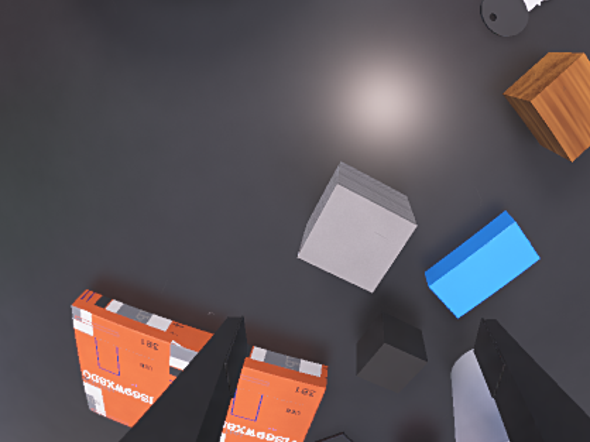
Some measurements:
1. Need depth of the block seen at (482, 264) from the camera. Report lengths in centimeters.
20.0 centimeters.
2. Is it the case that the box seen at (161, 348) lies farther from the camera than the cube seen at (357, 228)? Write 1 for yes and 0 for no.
1
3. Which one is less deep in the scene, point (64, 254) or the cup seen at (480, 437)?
The cup seen at (480, 437).
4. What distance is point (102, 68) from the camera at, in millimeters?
205 millimeters.
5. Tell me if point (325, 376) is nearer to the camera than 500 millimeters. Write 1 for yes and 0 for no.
1
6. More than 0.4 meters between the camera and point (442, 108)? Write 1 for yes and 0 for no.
0
